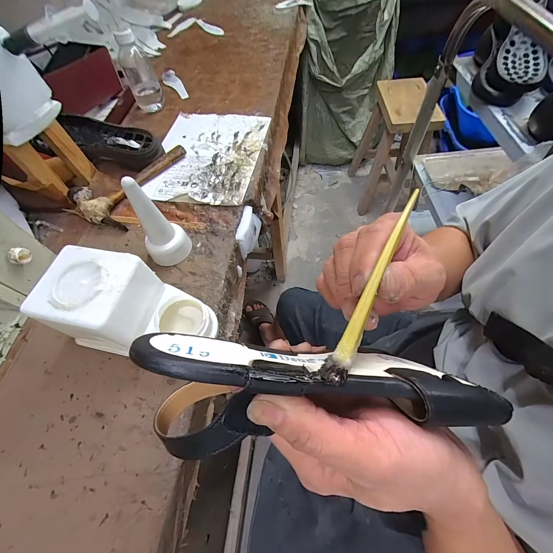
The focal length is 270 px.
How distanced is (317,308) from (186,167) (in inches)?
16.61

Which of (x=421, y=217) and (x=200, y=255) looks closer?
(x=200, y=255)

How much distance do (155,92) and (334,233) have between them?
87.8 centimetres

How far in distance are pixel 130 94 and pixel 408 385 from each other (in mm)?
874

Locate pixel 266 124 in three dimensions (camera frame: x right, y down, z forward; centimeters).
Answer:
(-2.2, -35.6, 64.2)

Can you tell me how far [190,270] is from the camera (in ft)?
1.515

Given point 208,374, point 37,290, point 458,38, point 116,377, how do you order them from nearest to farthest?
point 208,374 < point 37,290 < point 116,377 < point 458,38

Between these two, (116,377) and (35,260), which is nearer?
(116,377)

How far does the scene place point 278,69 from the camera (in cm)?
77.2

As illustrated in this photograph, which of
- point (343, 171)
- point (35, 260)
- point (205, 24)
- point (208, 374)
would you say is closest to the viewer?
point (208, 374)

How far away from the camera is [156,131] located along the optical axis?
66.6cm

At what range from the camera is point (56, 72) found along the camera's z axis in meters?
0.689

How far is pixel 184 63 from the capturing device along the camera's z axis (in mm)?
856

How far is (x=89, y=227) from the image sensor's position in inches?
20.72

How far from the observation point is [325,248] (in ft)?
4.223

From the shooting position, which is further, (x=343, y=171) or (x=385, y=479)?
(x=343, y=171)

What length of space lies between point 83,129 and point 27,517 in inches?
26.16

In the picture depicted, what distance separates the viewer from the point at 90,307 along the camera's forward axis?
0.308 metres

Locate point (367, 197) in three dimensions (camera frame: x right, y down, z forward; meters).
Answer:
(0.426, -0.367, 1.276)

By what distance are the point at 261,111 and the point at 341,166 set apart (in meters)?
0.939

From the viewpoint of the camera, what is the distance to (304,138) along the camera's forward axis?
1.401 m

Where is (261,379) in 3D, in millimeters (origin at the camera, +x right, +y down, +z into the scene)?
(-7, 46, 124)

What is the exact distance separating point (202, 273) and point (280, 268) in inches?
27.41
